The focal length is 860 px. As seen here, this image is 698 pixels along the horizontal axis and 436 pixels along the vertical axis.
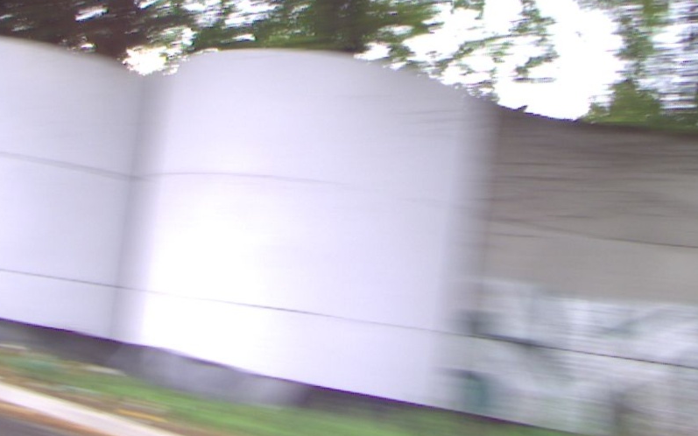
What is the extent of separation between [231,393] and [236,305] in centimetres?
177

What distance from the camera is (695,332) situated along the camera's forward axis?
11.1 metres

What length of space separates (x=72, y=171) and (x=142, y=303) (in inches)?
82.4

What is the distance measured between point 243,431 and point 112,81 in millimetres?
6394

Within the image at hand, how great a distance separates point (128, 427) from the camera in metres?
7.47

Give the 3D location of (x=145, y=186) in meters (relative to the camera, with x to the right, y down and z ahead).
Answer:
(-2.93, -0.41, 12.54)

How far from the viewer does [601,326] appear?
454 inches

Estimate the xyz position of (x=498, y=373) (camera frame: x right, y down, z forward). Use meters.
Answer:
(1.97, 1.97, 11.25)

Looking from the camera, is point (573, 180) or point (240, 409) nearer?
point (240, 409)

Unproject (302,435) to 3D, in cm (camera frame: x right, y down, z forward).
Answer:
(-41, 185, 751)

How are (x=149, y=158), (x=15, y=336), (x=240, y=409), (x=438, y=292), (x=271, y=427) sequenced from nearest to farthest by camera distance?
1. (x=271, y=427)
2. (x=240, y=409)
3. (x=438, y=292)
4. (x=15, y=336)
5. (x=149, y=158)

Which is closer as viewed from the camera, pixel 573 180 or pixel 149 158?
pixel 573 180

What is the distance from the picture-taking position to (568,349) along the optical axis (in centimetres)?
1151

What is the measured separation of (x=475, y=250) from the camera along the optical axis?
436 inches

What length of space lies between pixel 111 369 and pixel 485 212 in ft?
17.4

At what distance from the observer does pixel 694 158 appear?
11522mm

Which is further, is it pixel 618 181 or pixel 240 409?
pixel 618 181

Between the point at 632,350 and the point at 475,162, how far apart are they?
10.5ft

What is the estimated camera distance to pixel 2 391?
8.65 metres

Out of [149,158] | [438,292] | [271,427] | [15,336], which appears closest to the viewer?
[271,427]

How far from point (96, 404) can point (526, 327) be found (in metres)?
5.77

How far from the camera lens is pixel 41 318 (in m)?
11.8

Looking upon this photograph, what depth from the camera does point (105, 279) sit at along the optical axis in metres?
12.2
